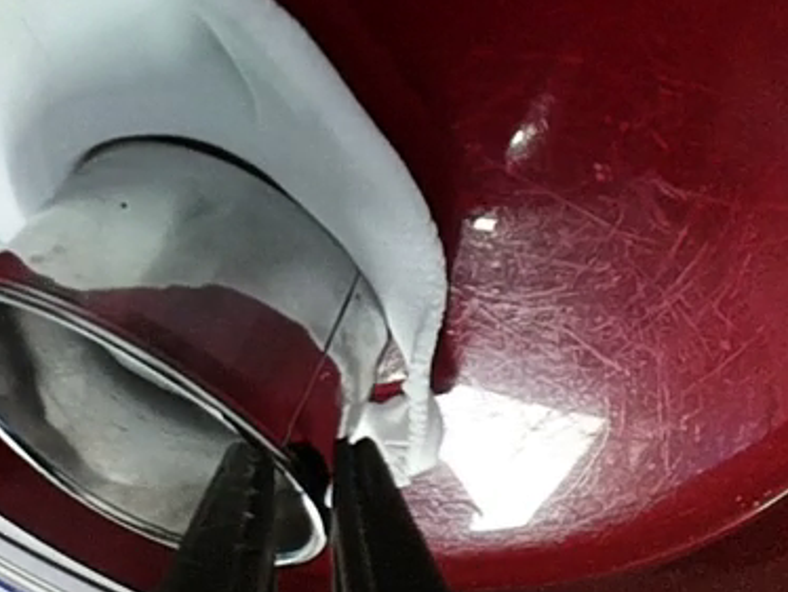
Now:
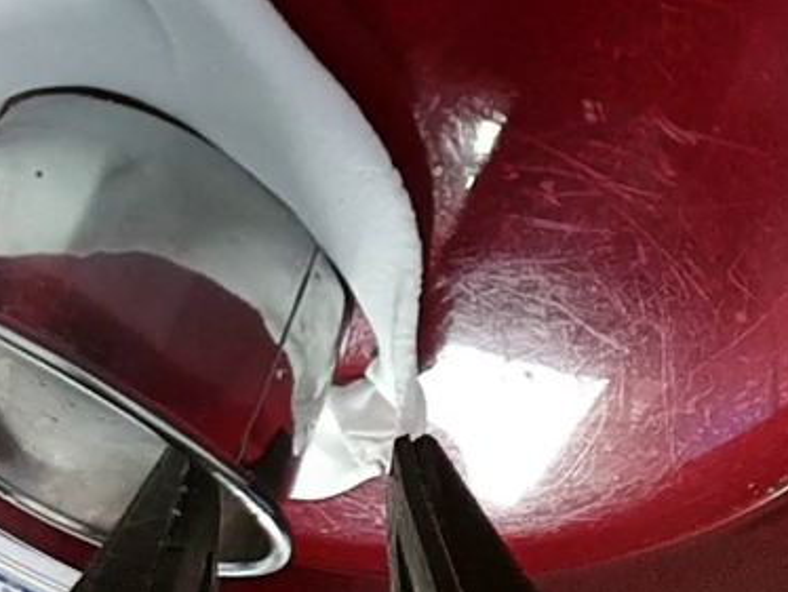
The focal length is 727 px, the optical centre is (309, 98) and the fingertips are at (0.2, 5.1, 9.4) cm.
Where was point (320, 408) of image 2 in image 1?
[363, 417]
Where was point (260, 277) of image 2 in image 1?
[319, 304]
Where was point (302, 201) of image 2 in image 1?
[353, 241]
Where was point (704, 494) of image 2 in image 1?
[696, 506]
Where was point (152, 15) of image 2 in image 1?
[239, 80]
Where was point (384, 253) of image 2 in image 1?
[415, 290]
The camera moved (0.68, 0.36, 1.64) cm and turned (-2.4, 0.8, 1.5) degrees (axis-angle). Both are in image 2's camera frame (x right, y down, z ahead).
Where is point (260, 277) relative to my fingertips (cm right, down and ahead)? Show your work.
Same point in image 1: (319, 304)
Lens distortion: small
Corrected for the turn = (319, 304) rotated by (2.4, -0.8, -1.5) degrees = (314, 271)
Parallax in x = 314 - 260 = 54 px
Pixels from centre = 314 - 309 = 5 px
Depth = (focal length * move right - pixels from centre * move ahead) / parallax = (727 * 0.68 - 5 * 1.64) / 54 = (494.36 - 8.2) / 54 = 486.16 / 54 = 9.0 cm
Right of the camera = (x - centre x) * depth / focal length = (260 - 309) * 9.0 / 727 = -0.6 cm
Down from the camera = (y - centre y) * depth / focal length = (277 - 98) * 9.0 / 727 = 2.2 cm
From the fingertips = (right, down, depth) - fingertips = (-0.6, 2.2, 9.0) - (0.2, 5.1, 9.4) = (-0.8, -2.9, -0.4) cm
Between the fingers? no
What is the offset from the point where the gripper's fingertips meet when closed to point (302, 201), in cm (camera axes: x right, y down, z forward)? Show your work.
Same point in image 1: (353, 241)
Lens distortion: small
Corrected for the turn = (353, 241) rotated by (2.4, -0.8, -1.5) degrees = (346, 208)
Parallax in x = 346 - 302 = 44 px
Pixels from centre = 346 - 309 = 37 px
Depth = (focal length * move right - pixels from centre * move ahead) / parallax = (727 * 0.68 - 37 * 1.64) / 44 = (494.36 - 60.68) / 44 = 433.68 / 44 = 9.9 cm
Right of the camera = (x - centre x) * depth / focal length = (302 - 309) * 9.9 / 727 = -0.1 cm
Down from the camera = (y - centre y) * depth / focal length = (201 - 98) * 9.9 / 727 = 1.4 cm
From the fingertips = (right, down, depth) - fingertips = (-0.1, 1.4, 9.9) - (0.2, 5.1, 9.4) = (-0.3, -3.7, 0.5) cm
Between the fingers? no
